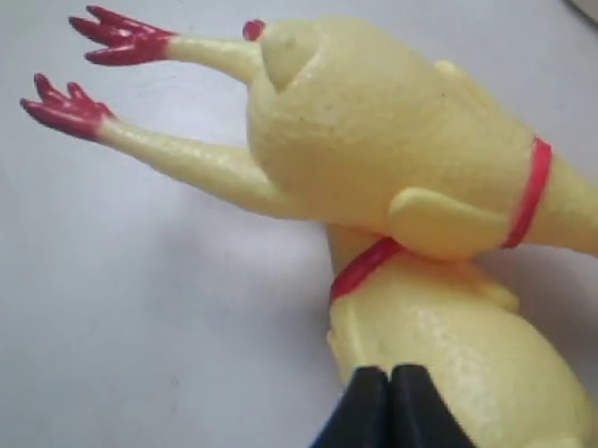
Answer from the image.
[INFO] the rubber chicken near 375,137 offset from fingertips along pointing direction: 12.9 centimeters
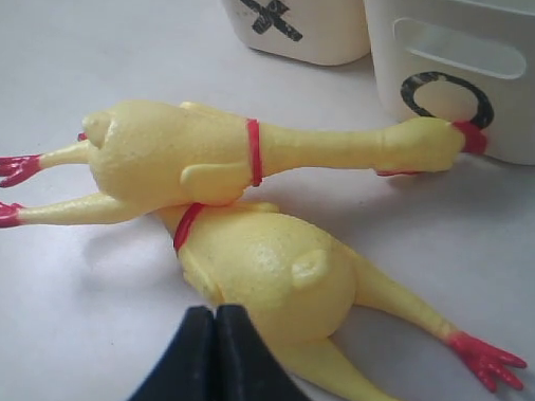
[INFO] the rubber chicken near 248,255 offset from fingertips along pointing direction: 18.7 centimeters
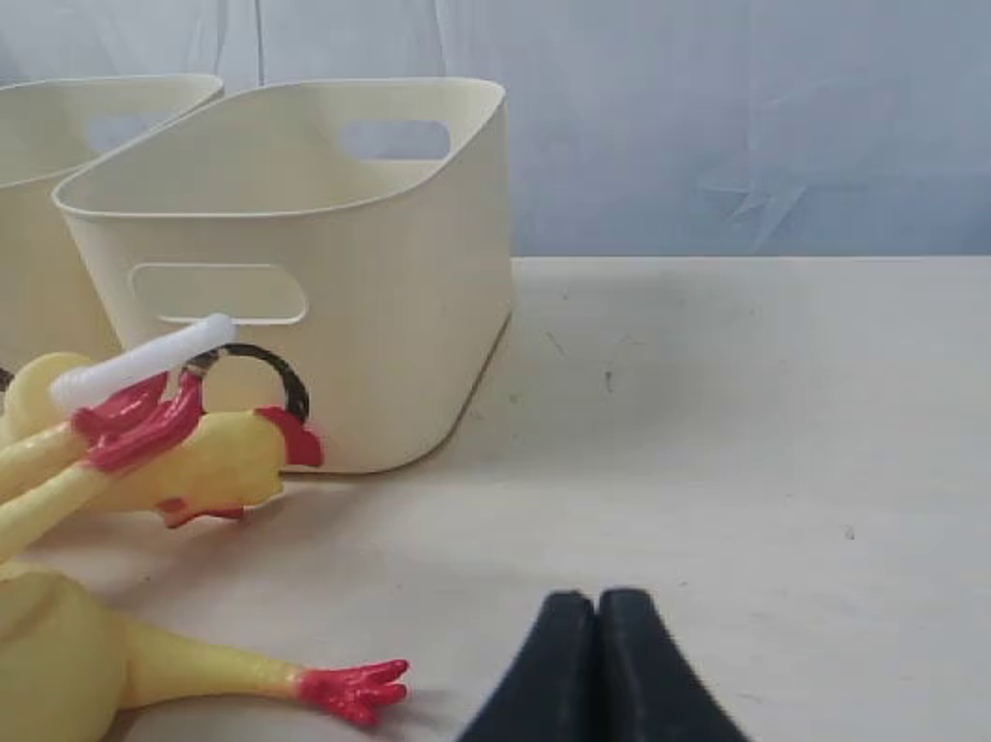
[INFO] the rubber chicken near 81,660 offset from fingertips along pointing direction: 16.1 centimeters
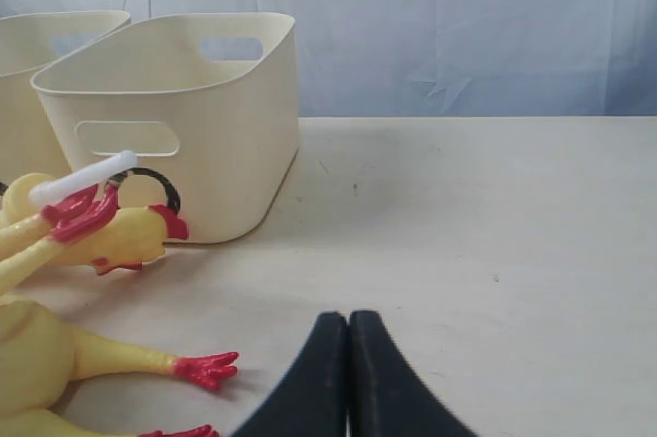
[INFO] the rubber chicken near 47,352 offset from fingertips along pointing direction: 16.1 centimeters
